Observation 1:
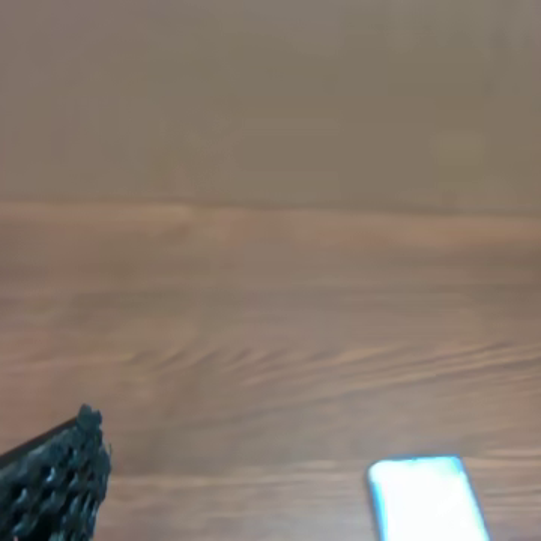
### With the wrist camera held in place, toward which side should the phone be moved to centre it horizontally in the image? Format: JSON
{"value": "left"}

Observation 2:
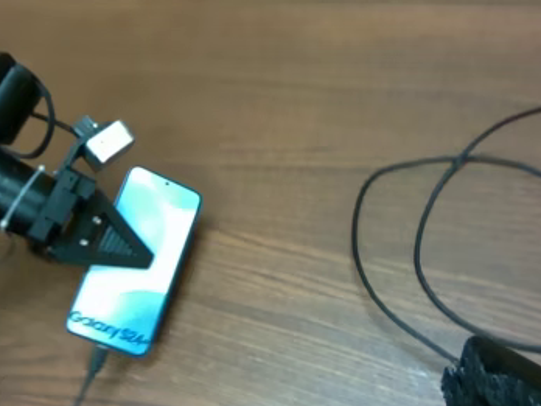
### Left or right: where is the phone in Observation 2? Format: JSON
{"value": "left"}

